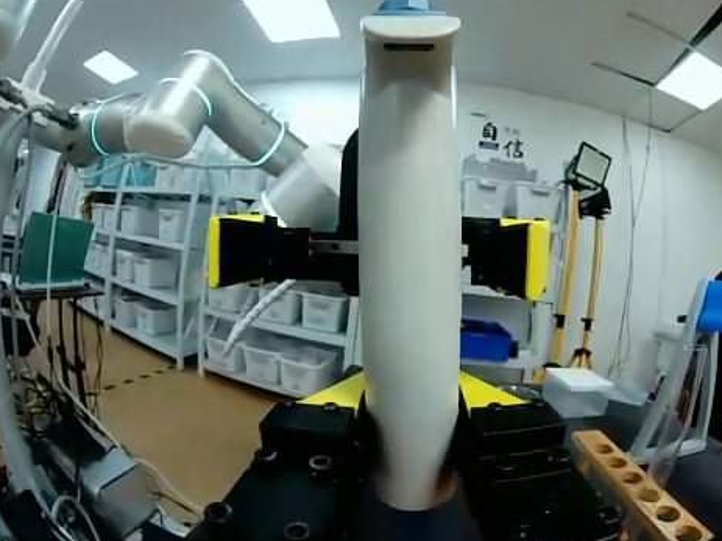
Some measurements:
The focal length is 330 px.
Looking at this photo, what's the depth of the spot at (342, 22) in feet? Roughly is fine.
6
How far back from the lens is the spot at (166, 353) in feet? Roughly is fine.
8
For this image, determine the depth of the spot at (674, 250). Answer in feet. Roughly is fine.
6
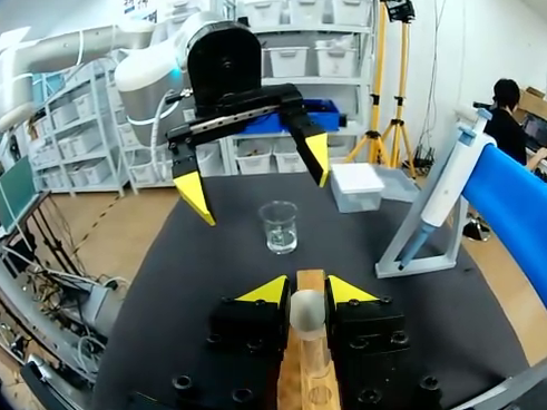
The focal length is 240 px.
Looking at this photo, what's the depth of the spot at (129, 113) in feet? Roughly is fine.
1
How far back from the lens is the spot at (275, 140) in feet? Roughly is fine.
7
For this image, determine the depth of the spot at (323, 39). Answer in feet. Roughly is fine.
5
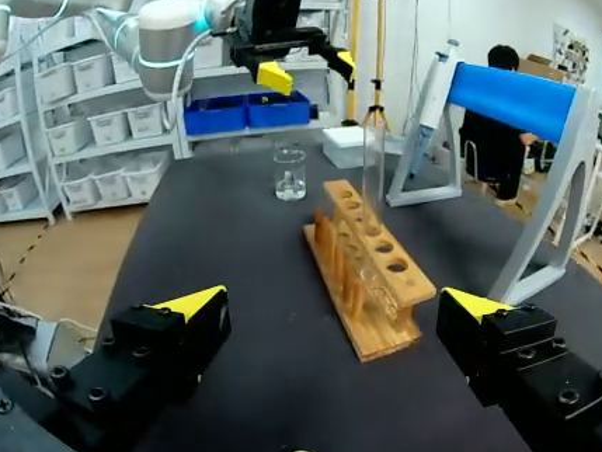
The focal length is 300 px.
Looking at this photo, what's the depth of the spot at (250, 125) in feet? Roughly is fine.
6
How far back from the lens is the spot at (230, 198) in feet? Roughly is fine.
2
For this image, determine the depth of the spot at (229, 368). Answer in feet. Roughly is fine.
1
